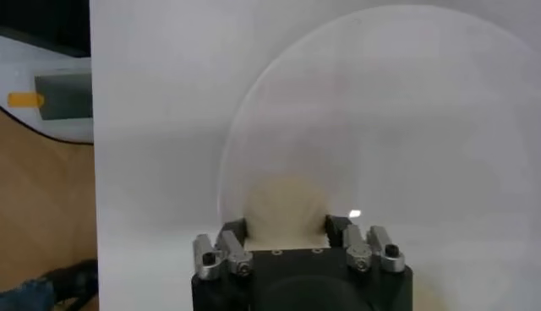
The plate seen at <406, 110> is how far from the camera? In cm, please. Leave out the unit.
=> 24.3
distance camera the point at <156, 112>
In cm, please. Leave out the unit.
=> 25.0
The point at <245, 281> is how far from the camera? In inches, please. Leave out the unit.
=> 5.6
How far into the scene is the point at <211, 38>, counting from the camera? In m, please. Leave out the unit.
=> 0.252
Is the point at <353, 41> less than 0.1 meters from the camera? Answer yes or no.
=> no
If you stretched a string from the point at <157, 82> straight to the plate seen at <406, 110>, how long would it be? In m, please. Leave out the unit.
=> 0.223
